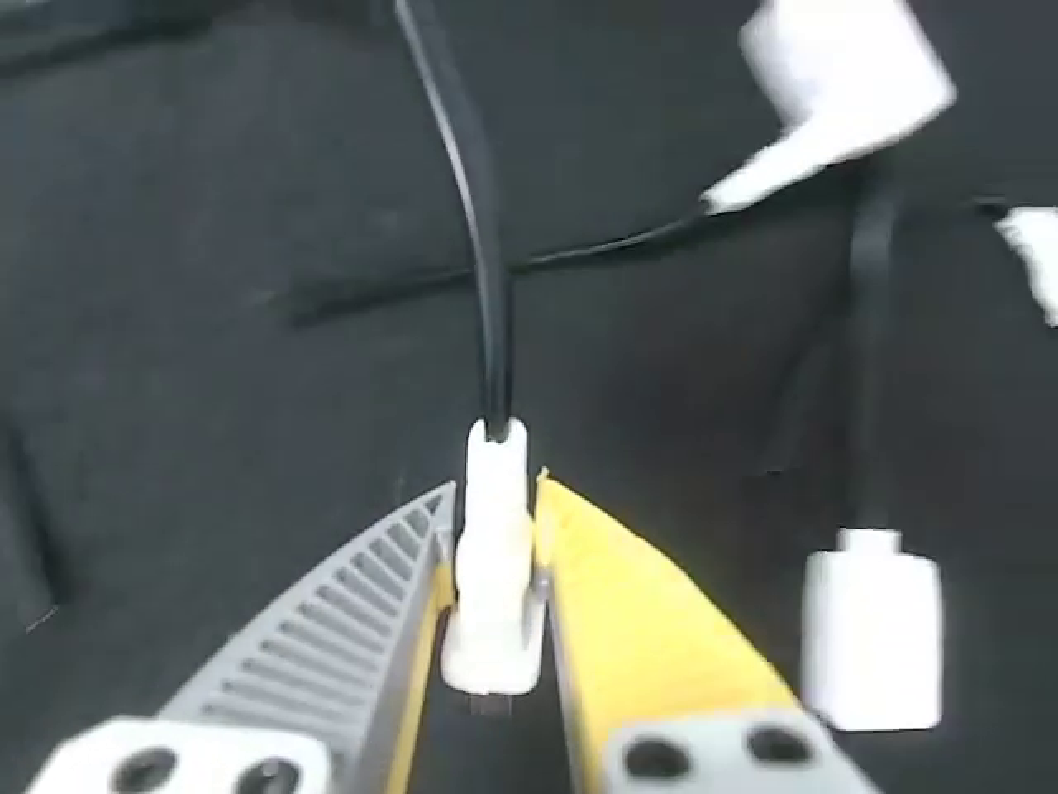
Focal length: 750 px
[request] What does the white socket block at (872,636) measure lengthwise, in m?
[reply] close to 0.056 m
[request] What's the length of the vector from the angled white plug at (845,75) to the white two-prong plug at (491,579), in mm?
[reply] roughly 172 mm
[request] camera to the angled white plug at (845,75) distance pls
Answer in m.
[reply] I'd estimate 0.205 m.
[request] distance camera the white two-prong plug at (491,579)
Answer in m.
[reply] 0.119 m.
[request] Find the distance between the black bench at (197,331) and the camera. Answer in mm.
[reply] It's roughly 205 mm from the lens.
